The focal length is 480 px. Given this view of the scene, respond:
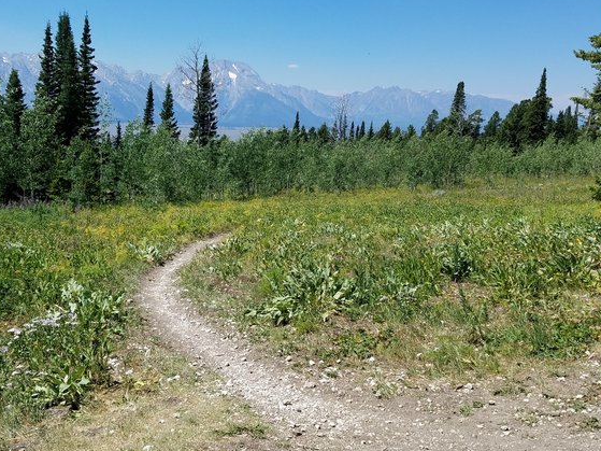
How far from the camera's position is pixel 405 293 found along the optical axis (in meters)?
11.8

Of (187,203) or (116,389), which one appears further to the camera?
(187,203)

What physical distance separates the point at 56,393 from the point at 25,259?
9.07 metres

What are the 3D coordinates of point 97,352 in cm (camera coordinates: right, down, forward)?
(-396, 247, 895)

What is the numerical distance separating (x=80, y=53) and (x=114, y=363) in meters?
60.8

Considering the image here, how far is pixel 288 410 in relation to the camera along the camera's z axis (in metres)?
7.72

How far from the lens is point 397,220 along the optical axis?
86.7 feet

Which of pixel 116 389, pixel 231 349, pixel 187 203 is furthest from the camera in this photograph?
pixel 187 203

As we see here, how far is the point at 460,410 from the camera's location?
7371 mm

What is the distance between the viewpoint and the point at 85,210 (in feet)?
110

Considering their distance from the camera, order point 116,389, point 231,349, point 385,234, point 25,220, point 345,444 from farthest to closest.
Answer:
point 25,220 → point 385,234 → point 231,349 → point 116,389 → point 345,444

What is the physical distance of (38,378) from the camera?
7.92m

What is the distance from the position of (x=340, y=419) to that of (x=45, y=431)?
440cm

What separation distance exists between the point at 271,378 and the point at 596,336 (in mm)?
5933

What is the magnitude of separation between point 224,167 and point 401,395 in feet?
126

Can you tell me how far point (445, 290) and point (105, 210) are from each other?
27229mm

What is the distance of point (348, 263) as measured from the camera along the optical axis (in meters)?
14.8

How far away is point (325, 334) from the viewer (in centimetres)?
1027

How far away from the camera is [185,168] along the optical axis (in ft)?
131

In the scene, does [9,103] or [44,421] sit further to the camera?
[9,103]

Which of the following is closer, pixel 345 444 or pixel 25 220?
pixel 345 444

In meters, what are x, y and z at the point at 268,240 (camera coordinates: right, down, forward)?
(-1.34, 0.61, 19.28)

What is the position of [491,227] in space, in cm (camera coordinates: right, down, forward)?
(767, 8, 2033)
